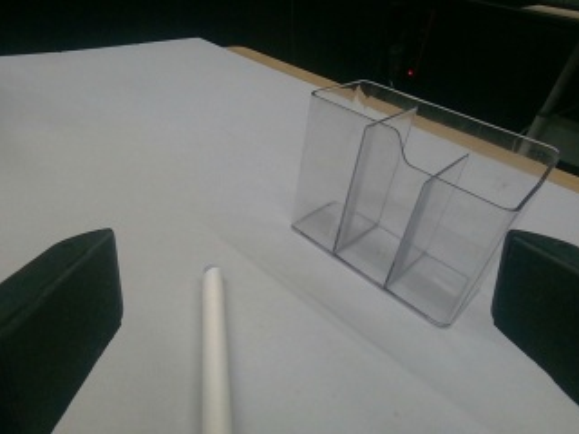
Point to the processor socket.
not in view

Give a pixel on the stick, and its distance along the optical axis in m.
(214, 353), 0.188 m

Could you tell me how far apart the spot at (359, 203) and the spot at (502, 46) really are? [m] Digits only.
1.907

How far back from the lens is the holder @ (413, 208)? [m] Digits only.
0.214

